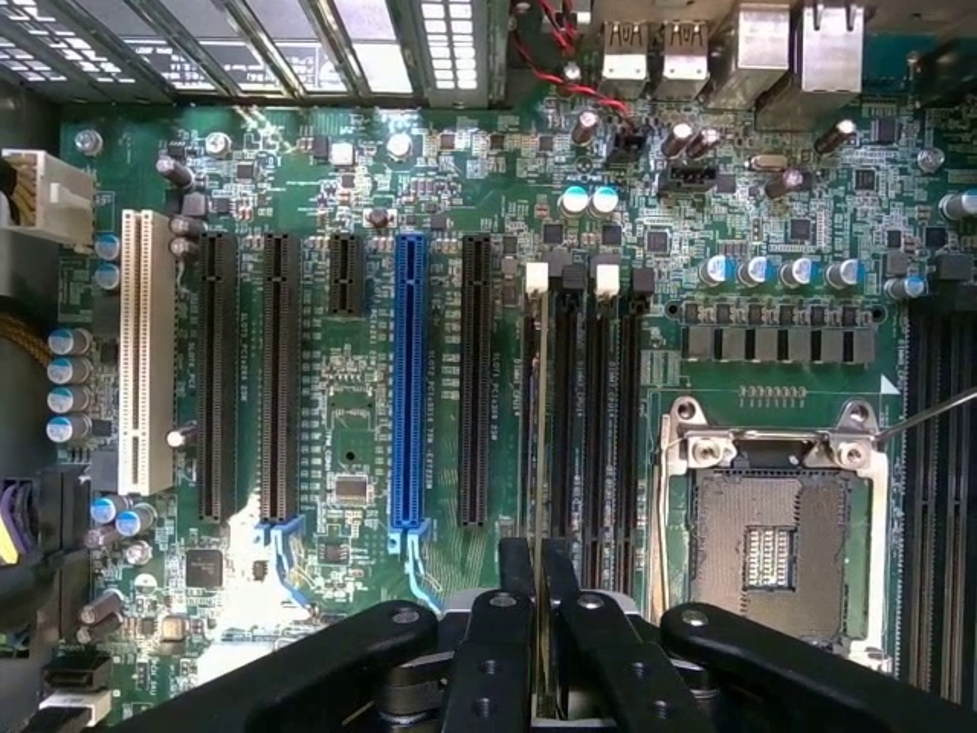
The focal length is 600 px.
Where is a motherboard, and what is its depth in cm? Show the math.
Location: (438, 335)
Edge pixels: (84, 412), (903, 396)
Span in pixels = sqrt((903 - 84)^2 + (412 - 396)^2) = 819 px
Actual span ≈ 26.6 cm
Distance = focal length * actual span / span in pixels = 600 * 26.6 / 819 = 19.5 cm
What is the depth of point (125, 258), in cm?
17.8
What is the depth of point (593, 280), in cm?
18.8
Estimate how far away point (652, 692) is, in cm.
8.0
